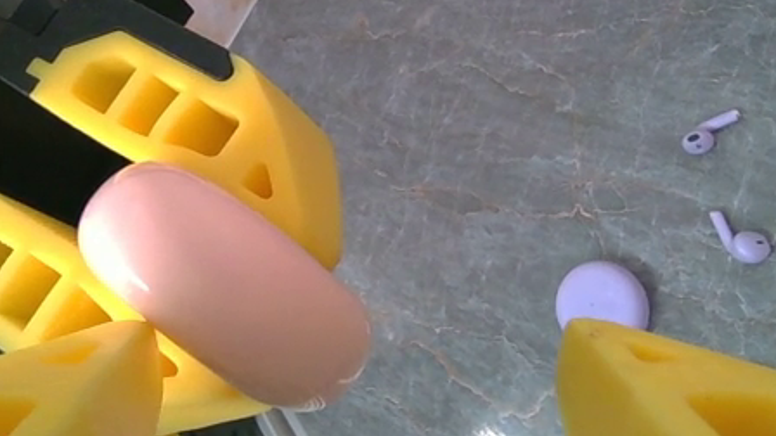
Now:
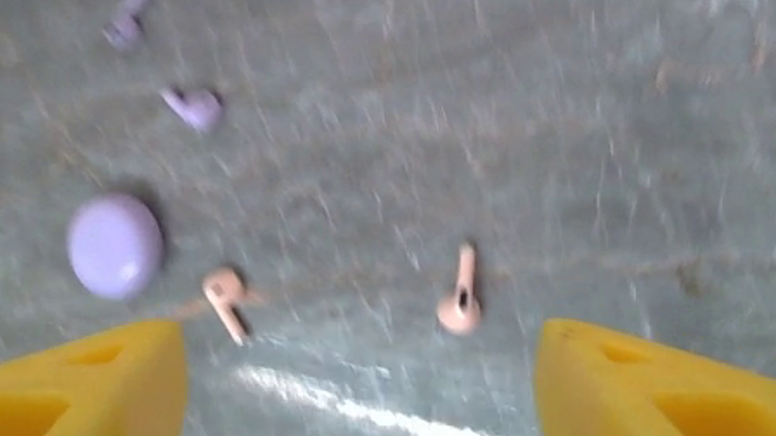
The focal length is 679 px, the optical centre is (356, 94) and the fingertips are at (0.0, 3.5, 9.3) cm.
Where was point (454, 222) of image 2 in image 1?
out of view
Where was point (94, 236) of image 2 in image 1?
[589, 290]
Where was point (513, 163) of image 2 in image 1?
out of view
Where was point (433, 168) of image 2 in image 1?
out of view
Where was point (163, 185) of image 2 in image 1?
[667, 283]
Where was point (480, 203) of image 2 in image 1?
out of view
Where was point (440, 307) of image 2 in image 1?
out of view
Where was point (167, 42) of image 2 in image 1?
[735, 169]
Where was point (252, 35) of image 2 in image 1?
out of view
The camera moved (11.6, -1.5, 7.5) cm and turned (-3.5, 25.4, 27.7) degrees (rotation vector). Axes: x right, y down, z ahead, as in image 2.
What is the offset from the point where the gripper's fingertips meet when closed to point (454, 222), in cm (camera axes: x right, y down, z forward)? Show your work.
In image 1: out of view, so can't triangulate
Depth ≈ 27.2 cm
Right of the camera = (x − centre x) × depth / focal length = (454 − 356) × 27.2 / 679 = 3.9 cm
Down from the camera = (y − centre y) × depth / focal length = (222 − 94) × 27.2 / 679 = 5.1 cm
Offset = (right, down, depth) − fingertips = (3.9, 5.1, 27.2) − (0.0, 3.5, 9.3) = (3.9, 1.6, 17.9) cm
Would closing now pinch that exact spot? no
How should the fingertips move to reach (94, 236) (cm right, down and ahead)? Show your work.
In image 1: (589, 290)
Lens distortion: small
With the camera's turn undone = (589, 290) rotated by (3.5, -25.4, -27.7) degrees = (338, 184)
Parallax in x = 338 − 94 = 244 px
Pixels from centre = 338 − 356 = -18 px
Depth = (focal length × move right − pixels from centre × move ahead) / parallax = (679 × 11.6 − (-18) × 7.5) / 244 = (7876.4 − (-135)) / 244 = 8011.4 / 244 = 32.8 cm
Right of the camera = (x − centre x) × depth / focal length = (94 − 356) × 32.8 / 679 = -12.7 cm
Down from the camera = (y − centre y) × depth / focal length = (236 − 94) × 32.8 / 679 = 6.9 cm
Offset = (right, down, depth) − fingertips = (-12.7, 6.9, 32.8) − (0.0, 3.5, 9.3) = (-12.7, 3.4, 23.5) cm
Would closing now pinch that exact spot? no
